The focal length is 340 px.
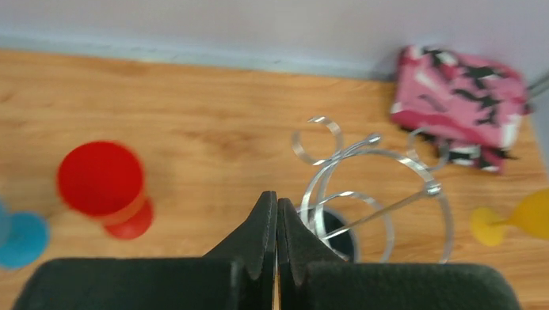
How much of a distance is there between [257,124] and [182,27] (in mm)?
201

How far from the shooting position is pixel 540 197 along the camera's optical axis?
507 millimetres

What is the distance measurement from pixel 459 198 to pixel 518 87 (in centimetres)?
25.1

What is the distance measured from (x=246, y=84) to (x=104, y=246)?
1.148ft

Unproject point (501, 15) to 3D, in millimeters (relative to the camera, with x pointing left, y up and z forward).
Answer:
(-395, 244, 591)

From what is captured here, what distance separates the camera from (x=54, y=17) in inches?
20.77

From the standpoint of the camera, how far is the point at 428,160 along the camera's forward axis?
0.654m

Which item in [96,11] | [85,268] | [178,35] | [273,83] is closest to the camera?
[85,268]

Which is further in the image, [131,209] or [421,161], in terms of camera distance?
[421,161]

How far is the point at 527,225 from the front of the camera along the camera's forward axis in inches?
20.69

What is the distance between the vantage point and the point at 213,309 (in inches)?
1.27

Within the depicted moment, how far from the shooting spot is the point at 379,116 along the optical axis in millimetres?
666

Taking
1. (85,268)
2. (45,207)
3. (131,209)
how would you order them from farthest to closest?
1. (45,207)
2. (131,209)
3. (85,268)

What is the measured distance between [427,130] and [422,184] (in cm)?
10.3

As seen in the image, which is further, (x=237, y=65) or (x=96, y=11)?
(x=237, y=65)

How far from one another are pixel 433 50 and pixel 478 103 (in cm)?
12.9

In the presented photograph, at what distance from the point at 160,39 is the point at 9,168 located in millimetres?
302

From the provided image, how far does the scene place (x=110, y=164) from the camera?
0.373 m

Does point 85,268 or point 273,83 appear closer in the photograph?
point 85,268

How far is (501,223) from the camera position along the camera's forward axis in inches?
23.79

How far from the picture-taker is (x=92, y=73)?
56.2 centimetres

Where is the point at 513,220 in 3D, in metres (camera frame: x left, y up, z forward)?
(-0.393, -0.107, 0.550)

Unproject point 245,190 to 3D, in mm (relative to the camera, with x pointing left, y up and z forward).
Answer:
(46, -57, 549)
